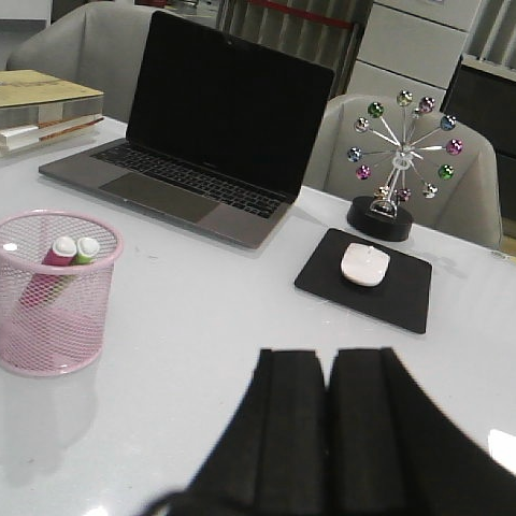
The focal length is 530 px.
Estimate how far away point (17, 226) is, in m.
0.405
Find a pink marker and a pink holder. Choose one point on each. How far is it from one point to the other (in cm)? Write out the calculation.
Pink marker: at (61, 252), depth ≈ 34.9 cm
Pink holder: at (47, 306), depth ≈ 37.2 cm
Difference in the image plane ≈ 4.4 cm
Depth difference = 37.2 - 34.9 = 2.3 cm
Total distance = √(difference in the image plane² + depth difference²) = √(4.4² + 2.3²) = 5.0 cm
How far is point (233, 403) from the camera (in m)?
0.432
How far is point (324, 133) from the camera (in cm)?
104.1
